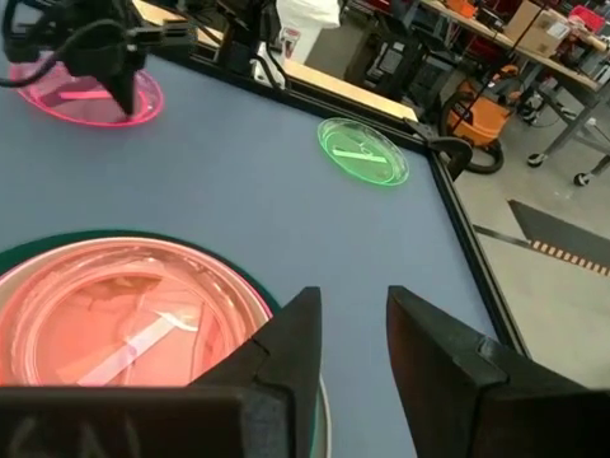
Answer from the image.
[request] Determine whether the small green plate at (364, 150) or pixel (484, 76) is closer to the camera.
[reply] the small green plate at (364, 150)
[request] How far is pixel (339, 66) from me, looking through this camera? Don't use digits.
[reply] two thousand seven hundred thirty-six millimetres
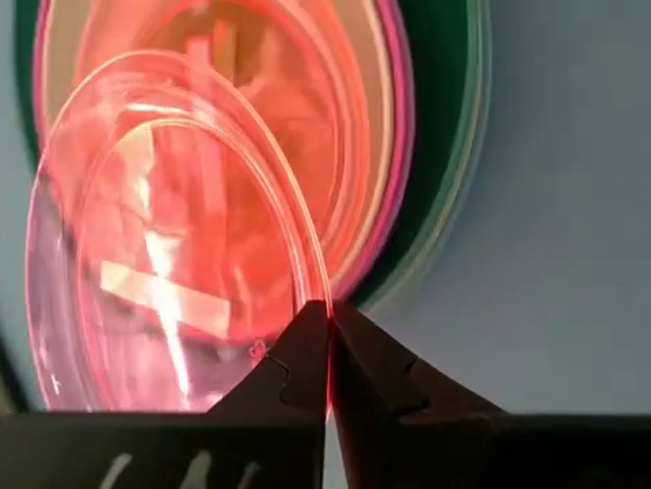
[request] Determine whether pixel (388, 366) or pixel (642, 364) is closer to the camera.
[reply] pixel (388, 366)
[request] How far is pixel (346, 151) from me, looking through this camera? Don't use digits.
[reply] one hundred fifty-six millimetres
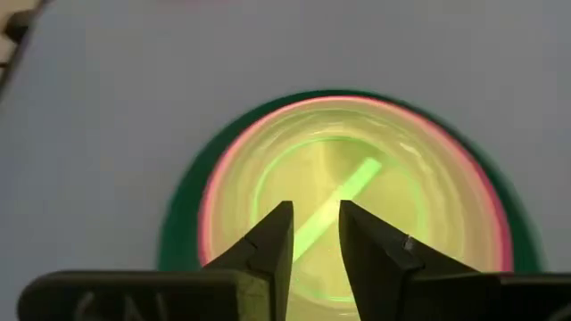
[request] Determine whether pixel (298, 147) or pixel (524, 105) is closer to the camera.
[reply] pixel (298, 147)
[request] How far is the small translucent green plate at (358, 193) from me, looking through this camera? Don't use digits.
[reply] two hundred thirteen millimetres
